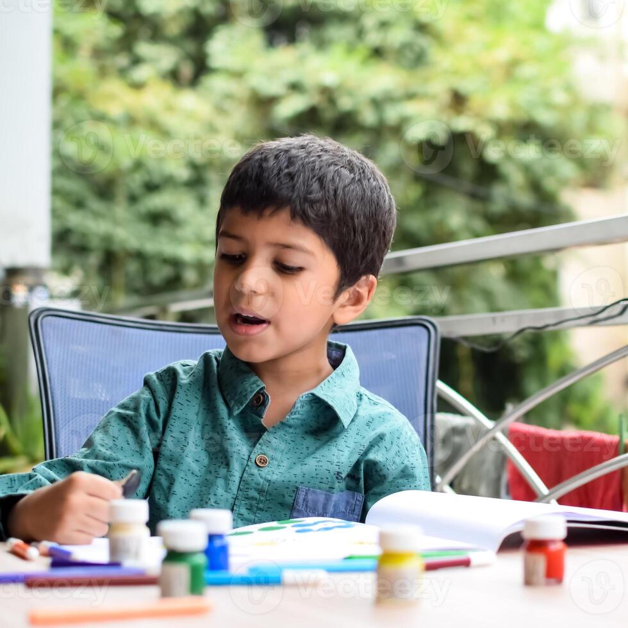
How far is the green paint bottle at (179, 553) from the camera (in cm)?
96.8
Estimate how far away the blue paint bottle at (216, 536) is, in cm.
104.7
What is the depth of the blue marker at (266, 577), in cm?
103.2
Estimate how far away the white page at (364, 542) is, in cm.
116.9
